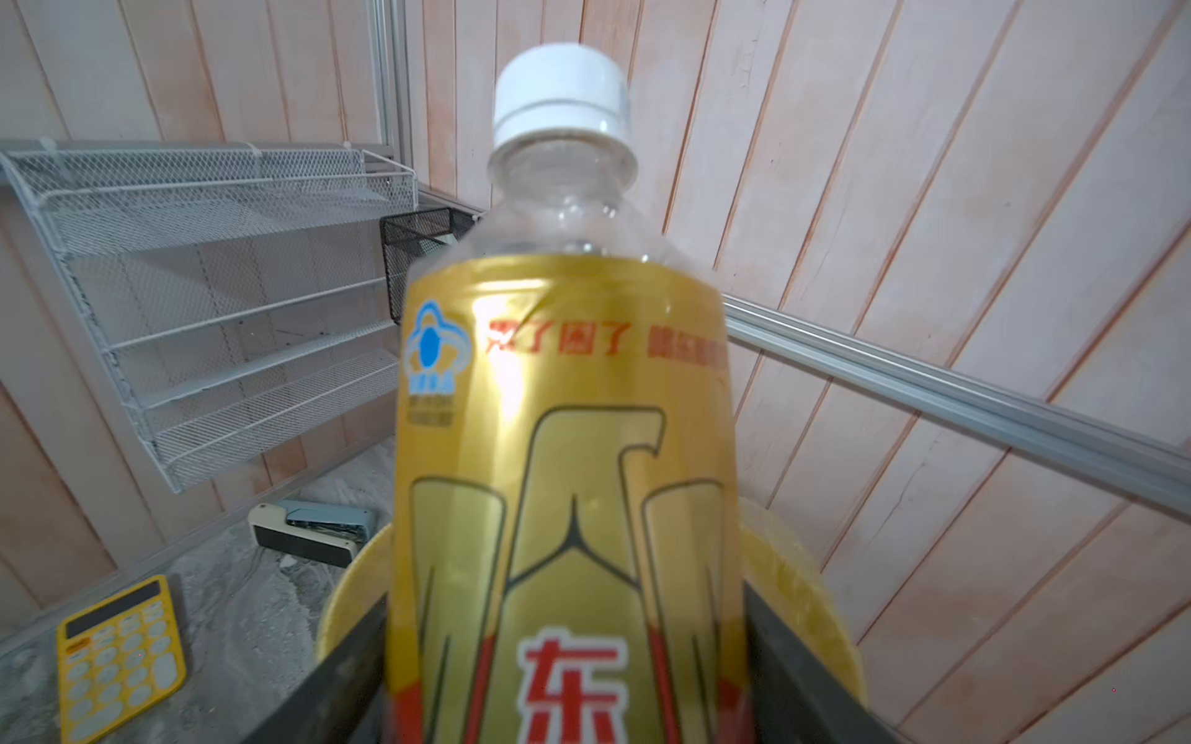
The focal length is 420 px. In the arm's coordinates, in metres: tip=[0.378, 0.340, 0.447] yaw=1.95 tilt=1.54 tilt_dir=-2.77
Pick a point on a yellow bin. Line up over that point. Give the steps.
Yellow bin: pixel (793, 580)
Spot straight below the gripper: (561, 601)
Offset right in the picture ≈ 0.158 m
Offset up in the picture ≈ 0.106 m
Picture right, in the arm's axes = (cos(yaw), sin(yaw)) = (cos(1.95), sin(1.95)) = (-0.370, 0.929)
Picture up, in the arm's axes = (-sin(yaw), cos(yaw)) = (-0.929, -0.370)
Move = offset right × picture right + offset up × picture up = 0.158 × (-0.370, 0.929) + 0.106 × (-0.929, -0.370) = (-0.157, 0.108) m
New position = tip + move = (0.378, 0.340) + (-0.157, 0.108) = (0.221, 0.448) m
Distance to move = √((-0.157)² + 0.108²) = 0.191 m
Lined up before moving (within 0.02 m)? 0.191 ≥ 0.02, so no
